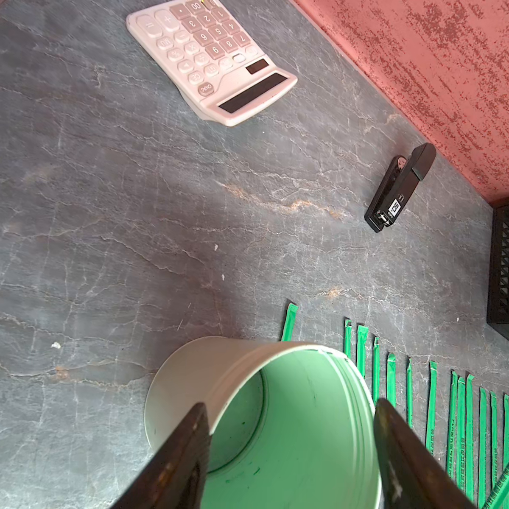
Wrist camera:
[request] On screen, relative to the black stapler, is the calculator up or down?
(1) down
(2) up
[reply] 2
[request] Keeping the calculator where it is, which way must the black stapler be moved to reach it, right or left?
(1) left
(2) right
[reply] 1
